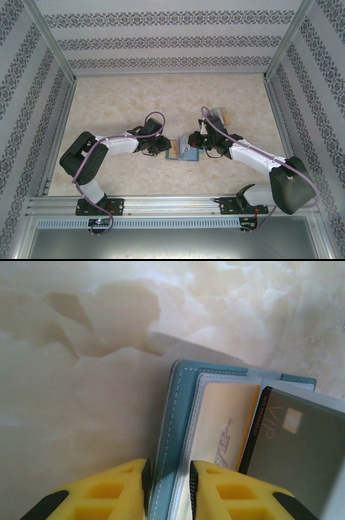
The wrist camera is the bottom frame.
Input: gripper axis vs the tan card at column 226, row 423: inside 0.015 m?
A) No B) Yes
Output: A
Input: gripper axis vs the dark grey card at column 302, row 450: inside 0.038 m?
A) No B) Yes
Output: A
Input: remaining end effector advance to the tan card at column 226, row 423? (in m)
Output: 0.023 m
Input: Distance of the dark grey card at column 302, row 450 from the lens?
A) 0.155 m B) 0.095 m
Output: B
